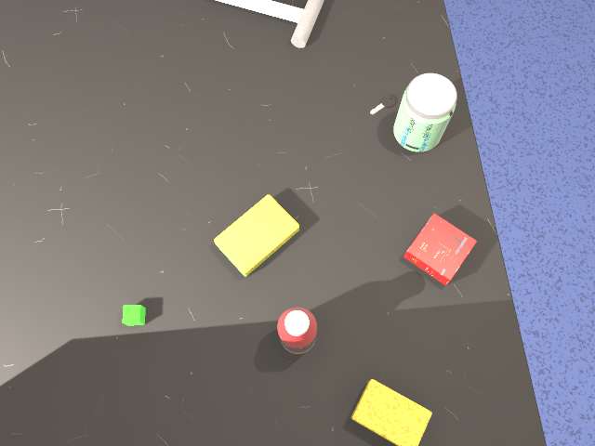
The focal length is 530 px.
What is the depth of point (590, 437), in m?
1.389
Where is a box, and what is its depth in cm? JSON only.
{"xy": [440, 249], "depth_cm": 76.4}
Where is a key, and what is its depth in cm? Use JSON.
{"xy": [384, 103], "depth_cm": 88.0}
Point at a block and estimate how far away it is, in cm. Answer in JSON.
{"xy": [134, 315], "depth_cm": 74.2}
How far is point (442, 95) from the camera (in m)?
0.758
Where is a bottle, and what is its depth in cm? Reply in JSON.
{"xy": [297, 330], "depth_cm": 64.6}
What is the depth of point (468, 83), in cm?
177.0
